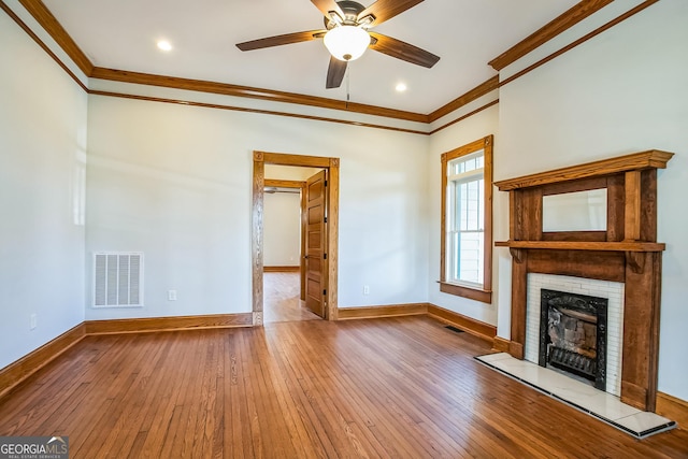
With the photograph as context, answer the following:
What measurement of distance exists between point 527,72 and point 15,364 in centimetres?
532

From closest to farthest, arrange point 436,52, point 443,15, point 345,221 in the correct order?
1. point 443,15
2. point 436,52
3. point 345,221

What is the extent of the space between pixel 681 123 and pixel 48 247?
5299mm

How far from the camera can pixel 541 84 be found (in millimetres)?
3242

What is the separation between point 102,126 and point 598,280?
5447 mm

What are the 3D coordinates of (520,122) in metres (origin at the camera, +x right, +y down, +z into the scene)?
(1.85, -1.12, 3.45)

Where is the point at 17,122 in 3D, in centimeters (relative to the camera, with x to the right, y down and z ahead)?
(-264, -87, 267)

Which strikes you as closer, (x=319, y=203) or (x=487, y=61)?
(x=487, y=61)

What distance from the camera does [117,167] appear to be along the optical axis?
4059mm

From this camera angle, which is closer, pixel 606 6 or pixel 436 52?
pixel 606 6

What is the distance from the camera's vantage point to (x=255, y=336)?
13.3 ft

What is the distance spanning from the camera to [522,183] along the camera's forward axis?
3.21 meters

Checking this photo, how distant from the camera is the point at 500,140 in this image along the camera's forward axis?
3.69m

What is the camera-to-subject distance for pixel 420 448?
194 centimetres

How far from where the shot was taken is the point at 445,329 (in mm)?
4488

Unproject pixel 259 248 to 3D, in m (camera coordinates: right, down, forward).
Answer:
(-1.16, 0.27, 4.54)

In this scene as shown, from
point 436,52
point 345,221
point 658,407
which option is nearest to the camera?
point 658,407

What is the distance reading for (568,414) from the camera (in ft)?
7.69

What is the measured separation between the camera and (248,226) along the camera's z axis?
4.52 m

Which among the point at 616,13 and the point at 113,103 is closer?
the point at 616,13

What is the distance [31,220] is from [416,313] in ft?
15.8

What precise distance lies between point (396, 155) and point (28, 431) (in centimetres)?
492

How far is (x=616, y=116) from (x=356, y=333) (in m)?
3.43
